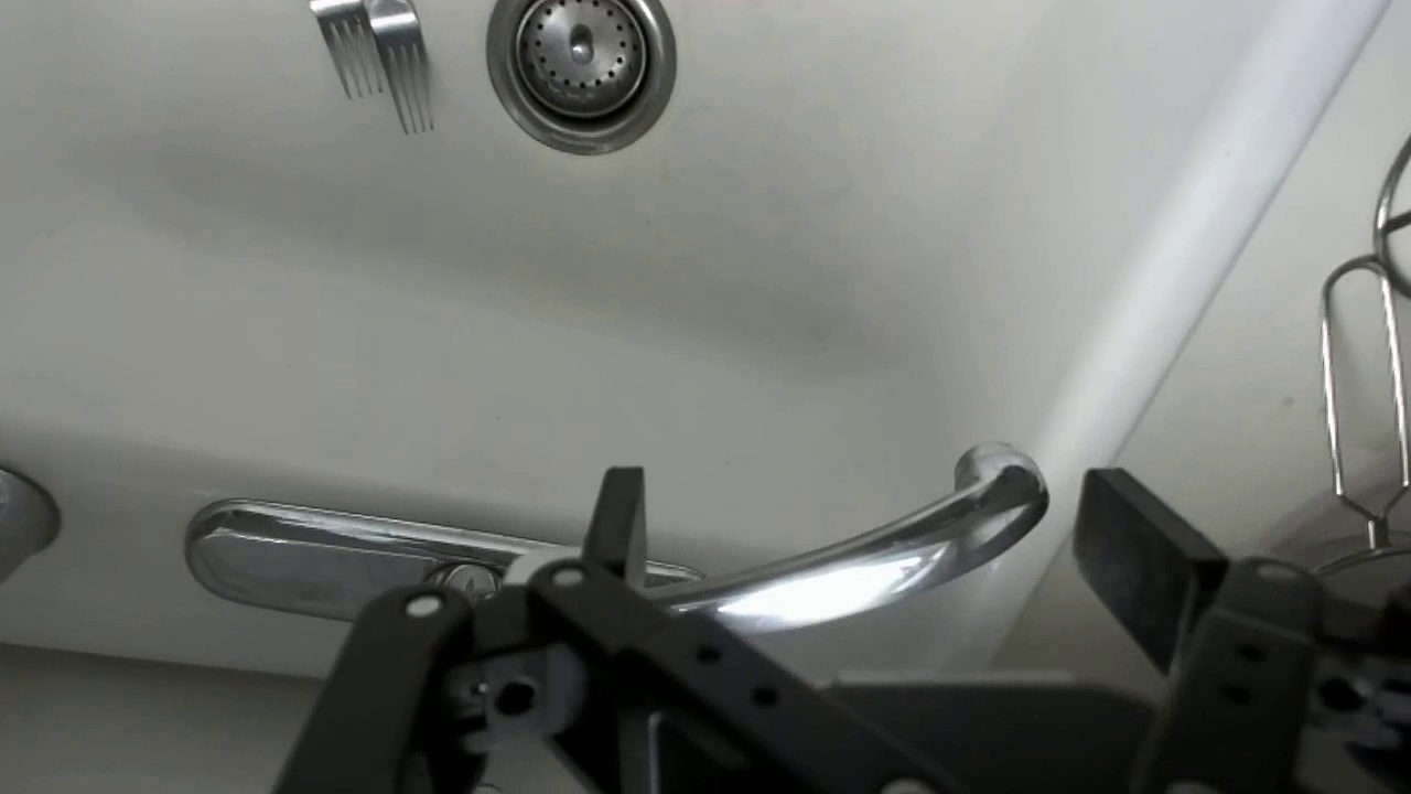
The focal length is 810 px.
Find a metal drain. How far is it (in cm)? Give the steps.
Pixel: (580, 53)
Opposite edges: (492, 77), (674, 77)
Span in the image = 674 - 492 = 182 px
Physical span ≈ 11.2 cm
Depth = focal length · physical span / span in the image = 810 · 11.2 / 182 = 49.8 cm
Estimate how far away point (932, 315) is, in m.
0.59
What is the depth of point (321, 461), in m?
0.40
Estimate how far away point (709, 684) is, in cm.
8.6
